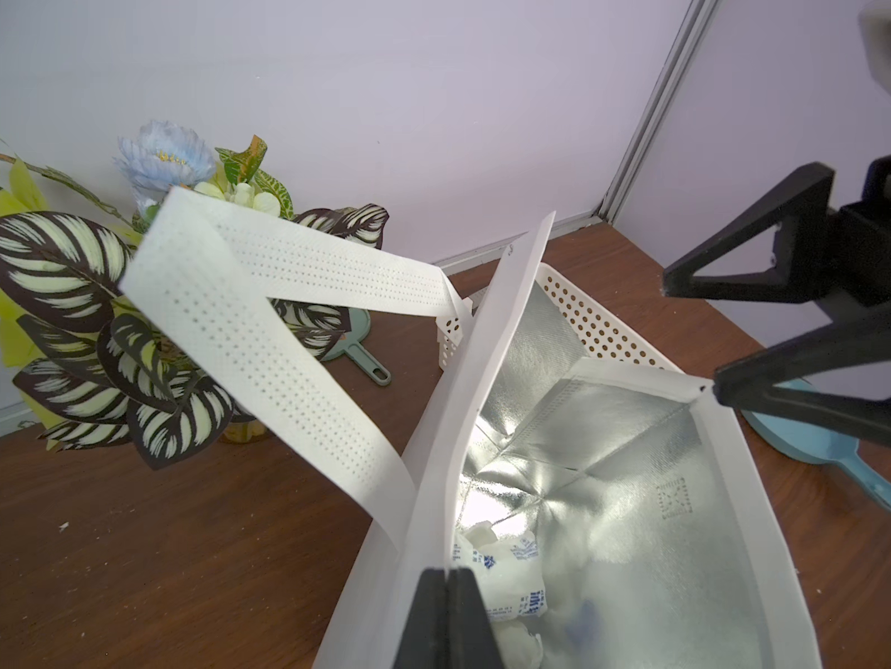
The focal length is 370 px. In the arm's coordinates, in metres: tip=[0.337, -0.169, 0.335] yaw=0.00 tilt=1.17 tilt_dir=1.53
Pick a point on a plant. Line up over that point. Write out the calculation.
Plant: at (110, 384)
Spot straight below the gripper: (411, 665)
Error right in the image ≈ -0.175 m
Error up in the image ≈ 0.100 m
Image right, in the arm's axes = (cos(yaw), sin(yaw)) = (cos(0.00), sin(0.00)) = (1.000, 0.000)
Image up, in the arm's axes = (-sin(yaw), cos(yaw)) = (0.000, 1.000)
Move = error right * image right + error up * image up = -0.175 * (1.000, 0.000) + 0.100 * (0.000, 1.000) = (-0.175, 0.100) m
Target = tip + move = (0.337, -0.169) + (-0.175, 0.100) = (0.162, -0.069) m
Length of the move = sqrt((-0.175)^2 + 0.100^2) = 0.202 m
Lined up before moving (within 0.02 m)? 0.202 >= 0.02, so no
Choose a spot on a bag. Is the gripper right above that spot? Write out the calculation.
Bag: at (641, 509)
Spot straight below the gripper: (411, 665)
Error right in the image ≈ 0.155 m
Error up in the image ≈ 0.075 m
Image right, in the arm's axes = (cos(yaw), sin(yaw)) = (cos(0.00), sin(0.00)) = (1.000, 0.000)
Image up, in the arm's axes = (-sin(yaw), cos(yaw)) = (0.000, 1.000)
Move = error right * image right + error up * image up = 0.155 * (1.000, 0.000) + 0.075 * (0.000, 1.000) = (0.155, 0.075) m
Target = tip + move = (0.337, -0.169) + (0.155, 0.075) = (0.492, -0.094) m
Length of the move = sqrt(0.155^2 + 0.075^2) = 0.172 m
Lined up (within 0.02 m)? 0.172 >= 0.02, so no
